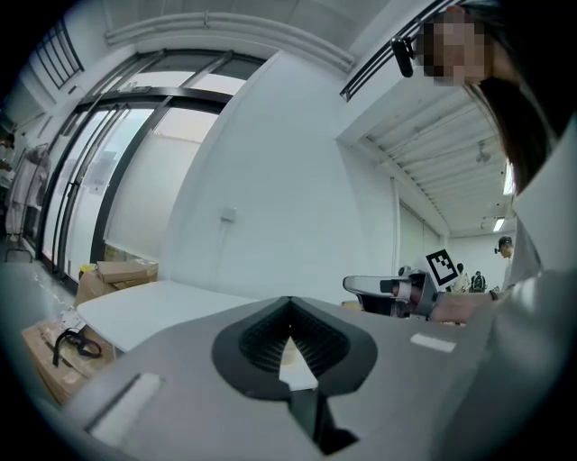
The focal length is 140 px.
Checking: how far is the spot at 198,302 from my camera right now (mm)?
545 mm
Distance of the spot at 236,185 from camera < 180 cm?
yes
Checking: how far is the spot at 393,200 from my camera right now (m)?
1.670 m
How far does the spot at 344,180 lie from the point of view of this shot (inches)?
51.6 in
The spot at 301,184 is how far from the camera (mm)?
1110 mm
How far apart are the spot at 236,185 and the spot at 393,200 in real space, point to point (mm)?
2049 mm
